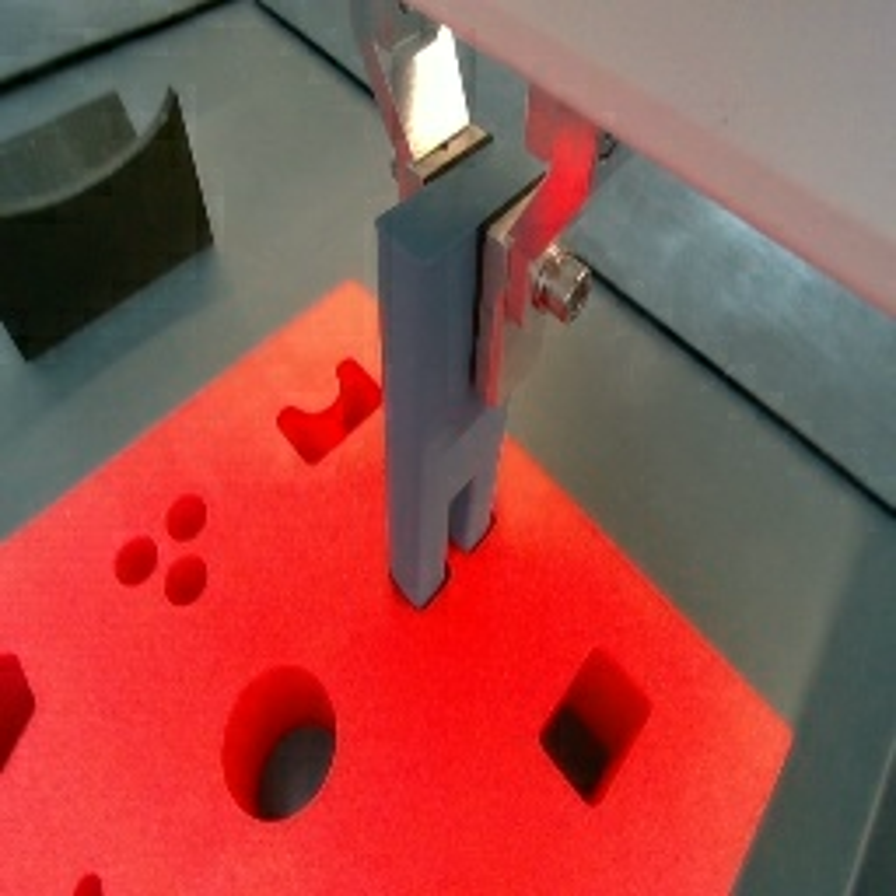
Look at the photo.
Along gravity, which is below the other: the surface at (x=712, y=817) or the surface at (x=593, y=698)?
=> It's the surface at (x=593, y=698).
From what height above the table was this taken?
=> The camera is at 23.0 centimeters.
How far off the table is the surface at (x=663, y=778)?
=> Its height is 5.0 centimeters.
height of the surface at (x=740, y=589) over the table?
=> Its height is 0.0 centimeters.
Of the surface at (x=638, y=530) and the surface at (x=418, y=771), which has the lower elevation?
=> The surface at (x=638, y=530) is lower.
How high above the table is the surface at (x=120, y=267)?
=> It's 1.6 centimeters up.
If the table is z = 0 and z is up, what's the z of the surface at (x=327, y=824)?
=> It's 5.0 centimeters up.
